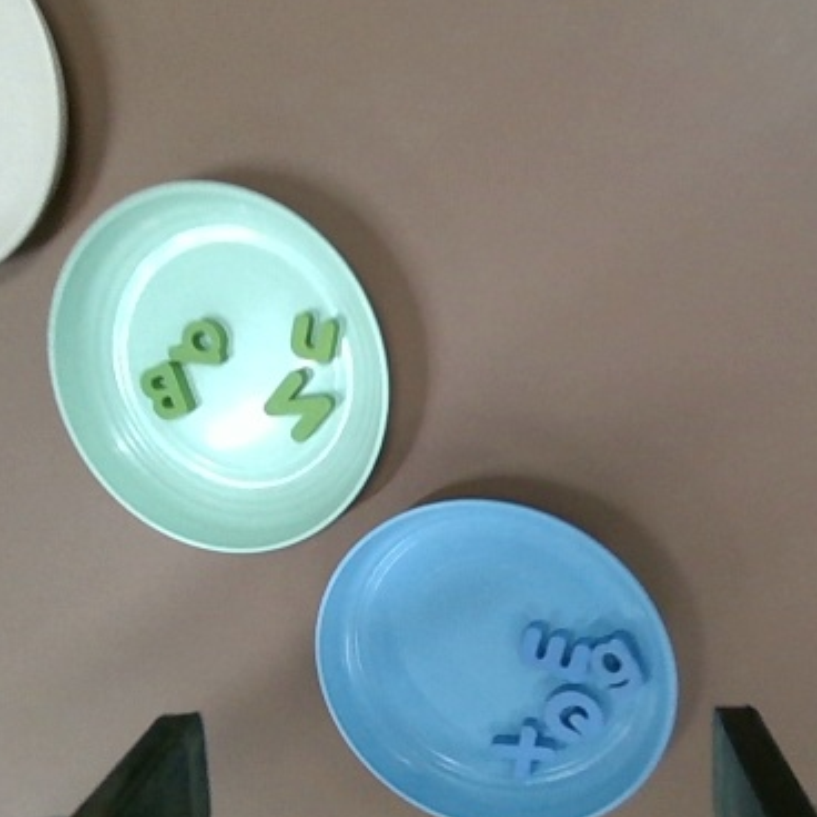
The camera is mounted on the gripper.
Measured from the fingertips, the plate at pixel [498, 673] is 0.327 m away.
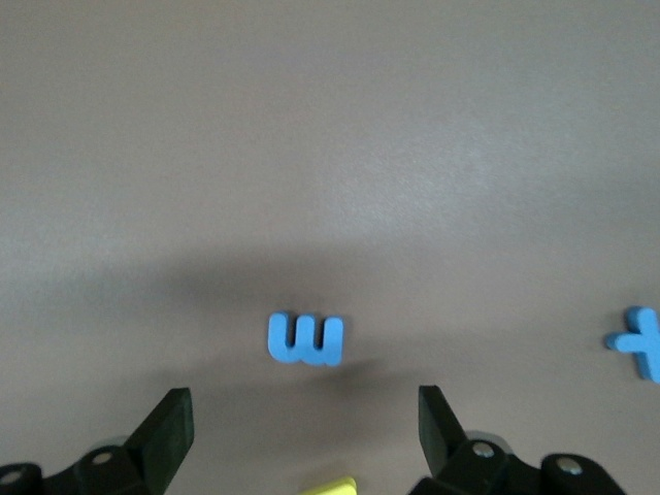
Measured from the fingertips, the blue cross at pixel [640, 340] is 0.163 m away.
